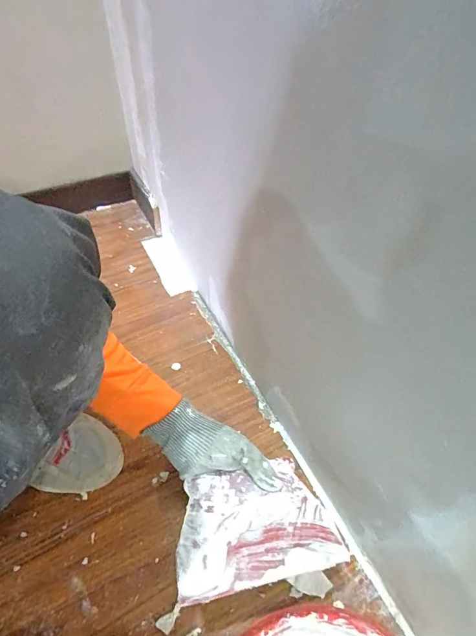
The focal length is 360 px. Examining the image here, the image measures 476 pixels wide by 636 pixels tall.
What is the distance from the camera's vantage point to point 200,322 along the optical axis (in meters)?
0.707

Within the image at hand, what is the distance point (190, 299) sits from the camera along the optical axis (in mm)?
743

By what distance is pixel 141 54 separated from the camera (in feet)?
1.918

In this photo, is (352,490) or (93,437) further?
(93,437)

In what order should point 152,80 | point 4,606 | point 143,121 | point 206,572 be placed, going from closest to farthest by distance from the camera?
1. point 206,572
2. point 4,606
3. point 152,80
4. point 143,121

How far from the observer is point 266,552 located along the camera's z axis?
37.8 cm

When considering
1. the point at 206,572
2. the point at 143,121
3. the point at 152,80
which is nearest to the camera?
the point at 206,572

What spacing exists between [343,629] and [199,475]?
24.0cm

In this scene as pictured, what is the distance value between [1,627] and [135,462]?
223 mm

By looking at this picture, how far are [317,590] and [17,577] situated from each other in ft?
1.223

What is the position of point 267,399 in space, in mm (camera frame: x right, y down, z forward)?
(50, 139, 624)

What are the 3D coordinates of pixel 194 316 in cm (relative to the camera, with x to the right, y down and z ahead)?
(-8.6, -0.3, 71.5)

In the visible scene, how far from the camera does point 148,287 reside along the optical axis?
0.762m

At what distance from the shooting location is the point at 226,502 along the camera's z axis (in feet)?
1.378

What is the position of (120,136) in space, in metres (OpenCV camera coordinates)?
(-0.276, -0.426, 0.856)

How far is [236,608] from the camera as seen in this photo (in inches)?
17.47

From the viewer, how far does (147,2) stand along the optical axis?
506 millimetres

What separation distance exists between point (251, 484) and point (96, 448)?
22.7cm

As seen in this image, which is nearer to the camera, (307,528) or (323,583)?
(307,528)

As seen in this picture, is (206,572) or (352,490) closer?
(206,572)

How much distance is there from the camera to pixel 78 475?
49.3 cm

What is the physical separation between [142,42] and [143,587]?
30.27 inches

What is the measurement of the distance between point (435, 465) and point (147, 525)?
1.240 feet
